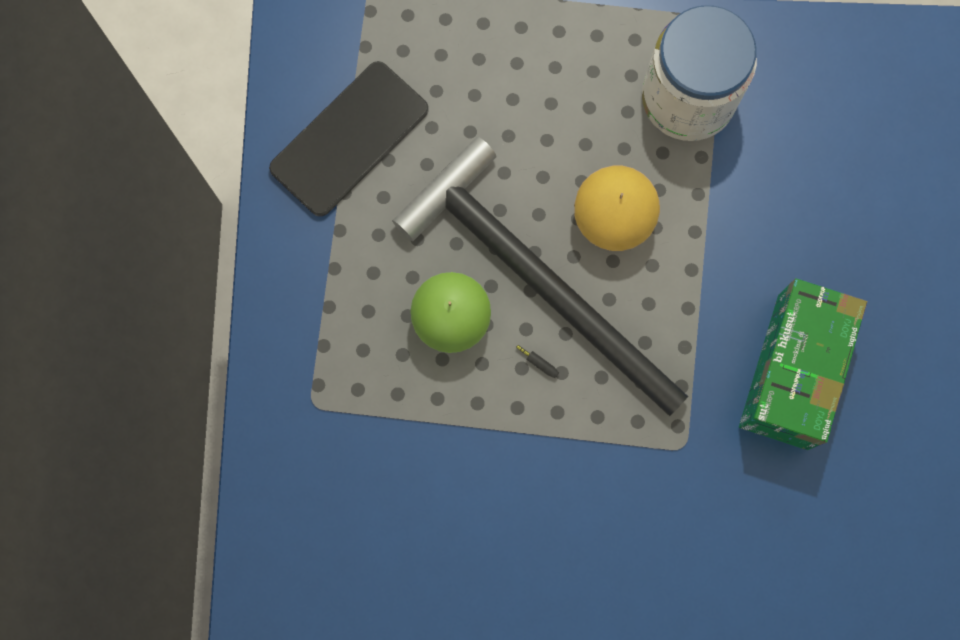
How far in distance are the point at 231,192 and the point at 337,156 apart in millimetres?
905

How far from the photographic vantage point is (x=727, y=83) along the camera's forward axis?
3.744 ft

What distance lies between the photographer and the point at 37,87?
1241 millimetres

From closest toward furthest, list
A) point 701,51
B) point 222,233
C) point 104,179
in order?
point 701,51 < point 104,179 < point 222,233

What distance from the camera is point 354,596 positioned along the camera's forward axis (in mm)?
1178

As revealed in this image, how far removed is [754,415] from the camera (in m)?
1.137

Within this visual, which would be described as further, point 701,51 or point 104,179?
point 104,179

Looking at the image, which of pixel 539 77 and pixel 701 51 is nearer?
pixel 701 51

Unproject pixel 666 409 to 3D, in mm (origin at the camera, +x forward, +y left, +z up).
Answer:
(1187, -165, -79)

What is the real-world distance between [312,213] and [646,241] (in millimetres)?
309

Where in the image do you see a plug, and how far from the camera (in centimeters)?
[540,362], 120.4 centimeters

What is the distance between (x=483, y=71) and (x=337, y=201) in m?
0.186

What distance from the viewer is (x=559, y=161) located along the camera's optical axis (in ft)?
4.102

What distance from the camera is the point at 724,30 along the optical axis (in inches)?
45.29

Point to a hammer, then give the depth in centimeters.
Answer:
(530,269), 120.5 centimeters

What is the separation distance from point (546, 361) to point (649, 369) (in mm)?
92

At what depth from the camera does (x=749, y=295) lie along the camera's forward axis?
4.030 feet

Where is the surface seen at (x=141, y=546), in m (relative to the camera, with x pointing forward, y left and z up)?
(1.674, 0.421, -0.282)

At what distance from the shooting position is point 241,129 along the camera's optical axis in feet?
6.984
